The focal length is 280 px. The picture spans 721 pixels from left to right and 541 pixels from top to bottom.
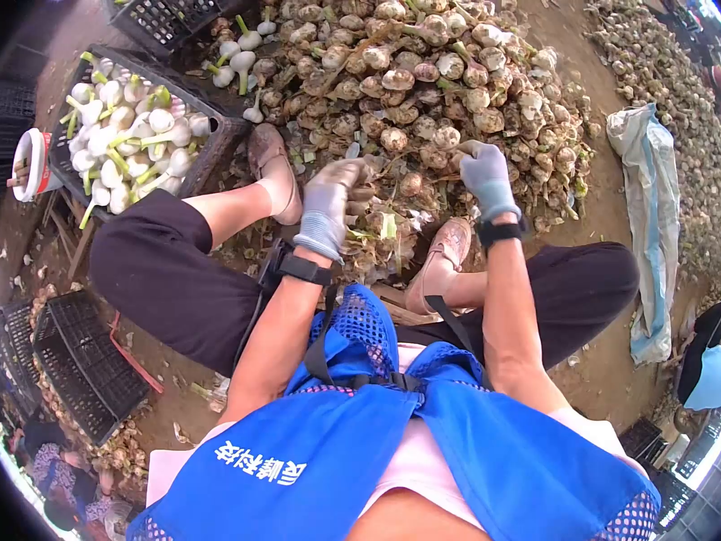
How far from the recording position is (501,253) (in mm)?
317

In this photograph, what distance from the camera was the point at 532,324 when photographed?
0.290 m

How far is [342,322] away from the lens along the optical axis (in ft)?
0.977

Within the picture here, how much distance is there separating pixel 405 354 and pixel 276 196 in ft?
1.251

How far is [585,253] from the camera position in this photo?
308mm

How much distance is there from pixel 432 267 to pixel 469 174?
0.788 feet

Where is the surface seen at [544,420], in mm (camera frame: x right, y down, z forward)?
(146, 124, 166)

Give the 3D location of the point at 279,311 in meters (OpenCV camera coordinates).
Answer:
(-0.093, 0.047, 0.307)

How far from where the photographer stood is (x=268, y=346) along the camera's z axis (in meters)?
0.297

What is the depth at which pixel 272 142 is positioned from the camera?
52.6 centimetres

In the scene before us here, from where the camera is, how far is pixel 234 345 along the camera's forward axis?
312 mm

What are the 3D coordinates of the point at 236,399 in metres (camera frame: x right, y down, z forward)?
(-0.143, 0.146, 0.271)

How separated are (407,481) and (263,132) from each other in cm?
63.4

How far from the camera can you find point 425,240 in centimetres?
61.9

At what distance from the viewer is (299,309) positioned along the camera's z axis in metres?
0.316
